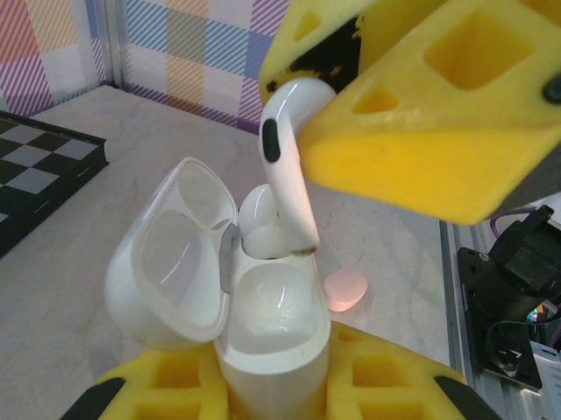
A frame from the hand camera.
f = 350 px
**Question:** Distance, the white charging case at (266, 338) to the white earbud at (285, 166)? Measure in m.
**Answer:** roughly 0.029 m

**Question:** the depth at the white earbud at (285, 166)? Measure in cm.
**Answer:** roughly 5.9 cm

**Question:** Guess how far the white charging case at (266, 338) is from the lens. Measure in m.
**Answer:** roughly 0.057 m

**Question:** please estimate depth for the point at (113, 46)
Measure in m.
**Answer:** roughly 0.720 m

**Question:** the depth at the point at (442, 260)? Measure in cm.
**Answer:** roughly 49.8 cm

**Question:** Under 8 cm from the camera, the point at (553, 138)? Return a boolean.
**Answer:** true

